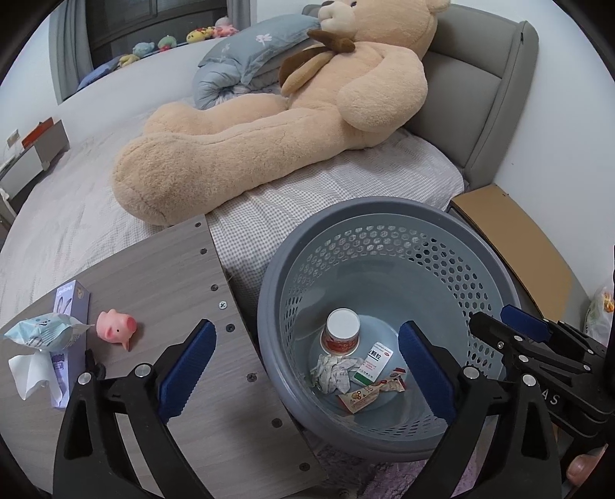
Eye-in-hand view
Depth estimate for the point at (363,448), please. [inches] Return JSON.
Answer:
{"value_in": 4.5}
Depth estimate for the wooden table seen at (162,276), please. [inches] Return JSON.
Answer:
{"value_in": 8.7}
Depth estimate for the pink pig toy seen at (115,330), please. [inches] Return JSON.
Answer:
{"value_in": 6.0}
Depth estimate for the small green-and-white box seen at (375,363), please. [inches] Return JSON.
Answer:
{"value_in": 14.1}
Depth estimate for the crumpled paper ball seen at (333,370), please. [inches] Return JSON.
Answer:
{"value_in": 13.8}
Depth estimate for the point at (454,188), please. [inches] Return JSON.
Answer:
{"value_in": 22.4}
